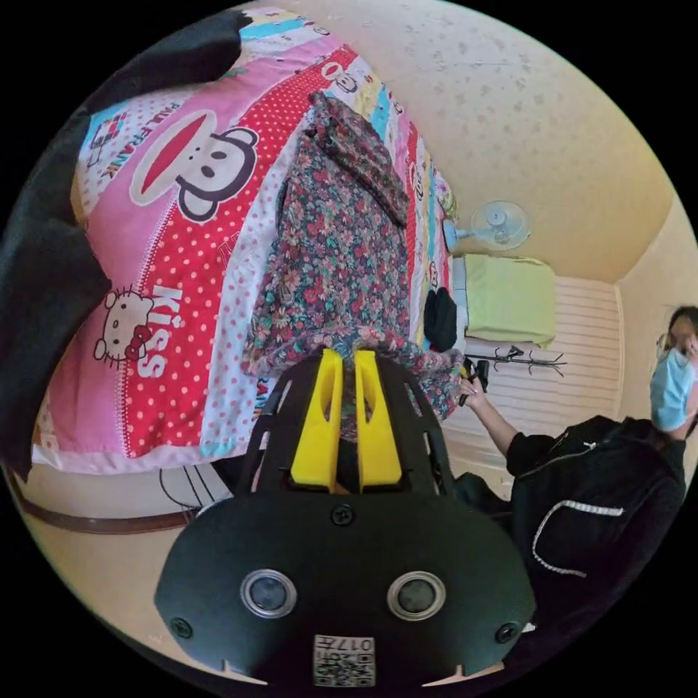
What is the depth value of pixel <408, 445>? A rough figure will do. Maybe 7 cm.
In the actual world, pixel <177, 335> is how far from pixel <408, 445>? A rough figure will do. It comes to 26 cm.
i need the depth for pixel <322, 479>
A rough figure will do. Pixel <322, 479> sits about 6 cm away.
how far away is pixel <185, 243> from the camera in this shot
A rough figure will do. Close to 18 cm.
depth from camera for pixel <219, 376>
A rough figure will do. The depth is 23 cm.
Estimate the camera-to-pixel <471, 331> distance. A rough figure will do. Maybe 210 cm.
